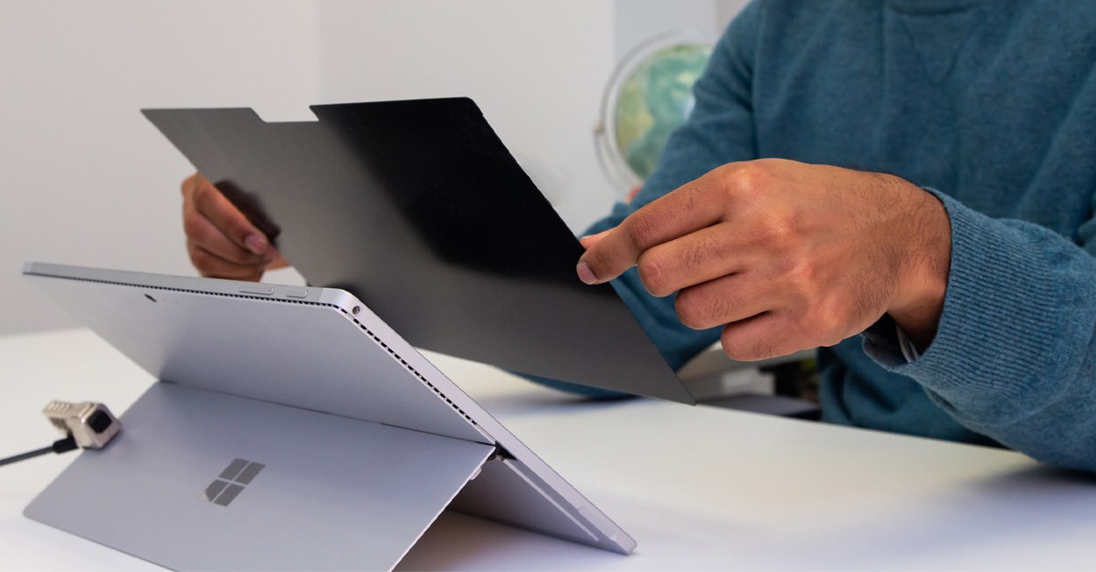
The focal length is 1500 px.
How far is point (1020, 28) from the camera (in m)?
1.045
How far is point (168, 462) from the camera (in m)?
0.767
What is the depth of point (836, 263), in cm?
66.1
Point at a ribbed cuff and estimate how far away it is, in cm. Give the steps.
Pixel: (996, 321)
Edge pixels: (981, 422), (1012, 223)
Apparent size = √((1012 − 981)² + (422 − 223)²) = 201 px
Actual size ≈ 10.0 cm
Distance from the camera = focal length × actual size ÷ apparent size = 1500 × 10.0 ÷ 201 = 74.6 cm
